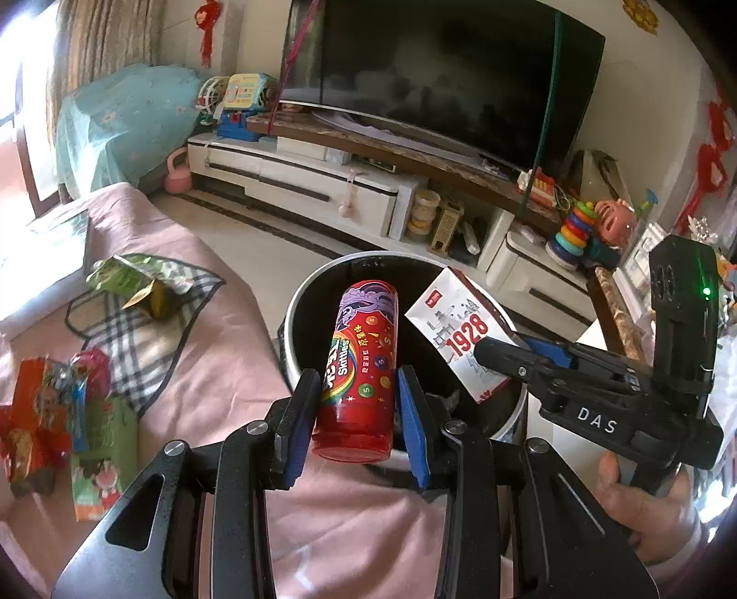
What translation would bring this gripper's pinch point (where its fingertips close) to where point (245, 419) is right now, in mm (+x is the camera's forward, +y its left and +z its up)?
(34, 71, -41)

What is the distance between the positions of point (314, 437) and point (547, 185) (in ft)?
3.322

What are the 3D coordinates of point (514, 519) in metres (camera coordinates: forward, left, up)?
(0.050, -0.043, -0.058)

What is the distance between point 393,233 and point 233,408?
93.9 cm

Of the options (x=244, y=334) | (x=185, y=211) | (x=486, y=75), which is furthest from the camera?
(x=185, y=211)

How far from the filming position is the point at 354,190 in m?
0.951

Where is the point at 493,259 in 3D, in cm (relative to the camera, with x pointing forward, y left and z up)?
(94.8, -50.7, 16.0)

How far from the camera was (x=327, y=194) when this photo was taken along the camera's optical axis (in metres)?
1.007

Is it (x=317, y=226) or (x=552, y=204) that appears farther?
(x=317, y=226)

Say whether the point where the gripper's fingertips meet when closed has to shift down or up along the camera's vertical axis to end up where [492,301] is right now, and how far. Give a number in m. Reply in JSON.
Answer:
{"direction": "up", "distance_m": 0.036}

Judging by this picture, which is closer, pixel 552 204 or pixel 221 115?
pixel 552 204

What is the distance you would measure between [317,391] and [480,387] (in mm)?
117

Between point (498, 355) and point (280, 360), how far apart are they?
0.155 m

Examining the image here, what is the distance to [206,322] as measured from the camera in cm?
20.5

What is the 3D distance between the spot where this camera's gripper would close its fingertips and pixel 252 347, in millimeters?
105

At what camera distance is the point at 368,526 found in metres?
0.129

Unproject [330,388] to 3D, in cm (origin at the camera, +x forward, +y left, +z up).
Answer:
(10.7, 0.9, -3.3)

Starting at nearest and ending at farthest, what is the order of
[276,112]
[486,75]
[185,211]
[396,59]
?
[486,75]
[396,59]
[276,112]
[185,211]

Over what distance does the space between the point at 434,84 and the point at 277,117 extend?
652mm

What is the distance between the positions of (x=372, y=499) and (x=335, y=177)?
3.266 feet

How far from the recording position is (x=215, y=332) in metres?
0.202

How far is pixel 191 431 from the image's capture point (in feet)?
0.504

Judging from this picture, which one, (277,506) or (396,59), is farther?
(396,59)

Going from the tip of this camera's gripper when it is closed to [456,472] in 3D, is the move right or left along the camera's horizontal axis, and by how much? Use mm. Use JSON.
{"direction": "right", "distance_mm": 27}

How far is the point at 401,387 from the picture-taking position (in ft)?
0.341

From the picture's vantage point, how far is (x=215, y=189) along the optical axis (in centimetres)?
128.6

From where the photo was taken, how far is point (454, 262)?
1001 mm
